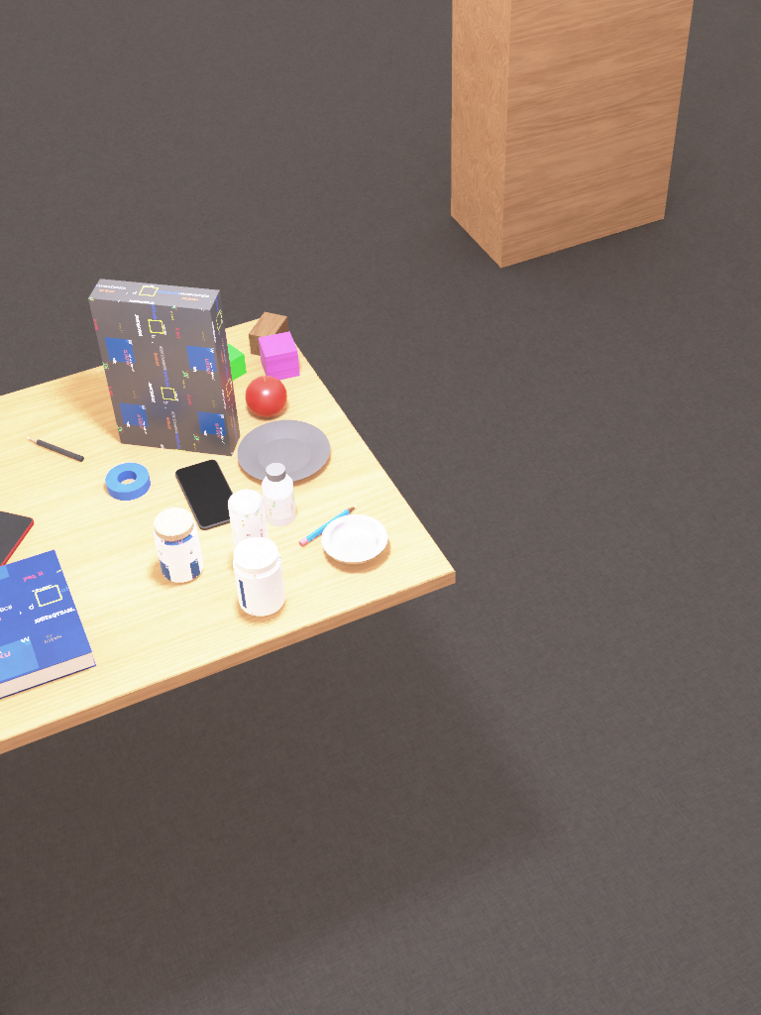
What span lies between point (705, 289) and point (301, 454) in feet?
6.321

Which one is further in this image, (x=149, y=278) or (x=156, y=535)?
(x=149, y=278)

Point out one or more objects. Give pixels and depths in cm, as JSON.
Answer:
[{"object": "bowl", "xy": [354, 539], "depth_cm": 208.9}, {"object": "pencil", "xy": [57, 449], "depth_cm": 225.5}]

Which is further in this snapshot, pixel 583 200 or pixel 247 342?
pixel 583 200

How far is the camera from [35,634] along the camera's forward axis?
193.3 cm

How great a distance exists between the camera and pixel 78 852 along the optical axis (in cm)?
253.8

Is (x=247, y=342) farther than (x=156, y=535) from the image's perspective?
Yes

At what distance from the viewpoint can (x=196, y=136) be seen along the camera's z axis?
4.474 m

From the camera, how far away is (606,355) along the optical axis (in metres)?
3.566

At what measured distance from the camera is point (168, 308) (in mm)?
2044

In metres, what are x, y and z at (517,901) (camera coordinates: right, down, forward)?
(0.251, 0.721, 2.437)

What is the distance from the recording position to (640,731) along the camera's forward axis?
8.847 feet

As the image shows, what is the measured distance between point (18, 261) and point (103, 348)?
79.22 inches

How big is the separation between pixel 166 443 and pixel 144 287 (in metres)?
0.293

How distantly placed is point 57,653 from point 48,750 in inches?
34.57

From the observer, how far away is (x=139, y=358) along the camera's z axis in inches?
83.79

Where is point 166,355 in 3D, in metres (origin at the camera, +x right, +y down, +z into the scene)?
(-0.339, -0.241, 2.112)

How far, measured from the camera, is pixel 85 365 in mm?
3607
